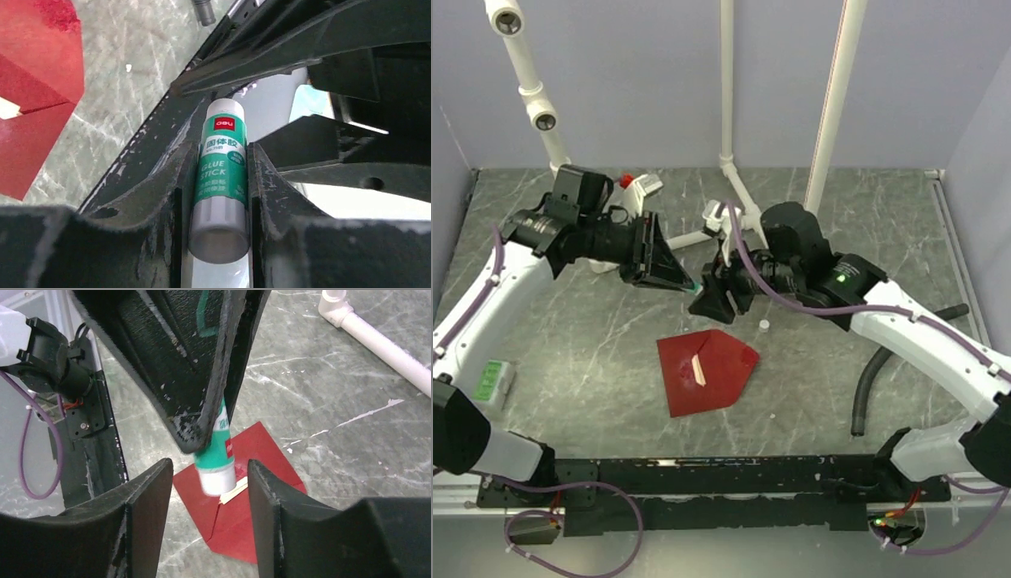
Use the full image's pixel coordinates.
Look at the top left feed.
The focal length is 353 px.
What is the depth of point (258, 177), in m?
0.103
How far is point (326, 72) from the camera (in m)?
0.190
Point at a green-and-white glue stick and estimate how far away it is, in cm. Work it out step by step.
Location: (222, 171)
Edges: (196, 181), (247, 181)
Size in the image = 247 − 196 = 51 px
Actual size ≈ 1.4 cm
Depth = focal length × actual size ÷ size in the image = 353 × 1.4 ÷ 51 = 9.7 cm
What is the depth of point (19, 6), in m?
0.313
